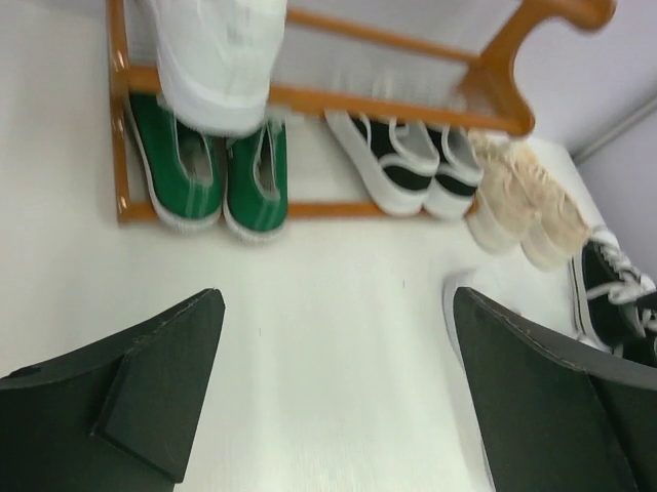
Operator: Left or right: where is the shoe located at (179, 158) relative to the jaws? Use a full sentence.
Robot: The lateral correction needed for the shoe located at (179, 158) is to the left.
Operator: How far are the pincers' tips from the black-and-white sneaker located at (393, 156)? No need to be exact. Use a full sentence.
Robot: Distance from the claw tips to the black-and-white sneaker located at (393, 156) is estimated at 38 cm.
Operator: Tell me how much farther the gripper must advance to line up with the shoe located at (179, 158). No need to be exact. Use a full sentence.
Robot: The remaining forward travel before the fingers are even with the shoe located at (179, 158) is 22 cm.
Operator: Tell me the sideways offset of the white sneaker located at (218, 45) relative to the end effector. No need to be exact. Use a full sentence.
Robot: The side offset from the fingertips to the white sneaker located at (218, 45) works out to 8 cm left.
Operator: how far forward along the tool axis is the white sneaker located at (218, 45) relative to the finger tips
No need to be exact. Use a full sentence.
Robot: The forward offset of the white sneaker located at (218, 45) from the gripper's fingertips along the gripper's pointing direction is 17 cm.
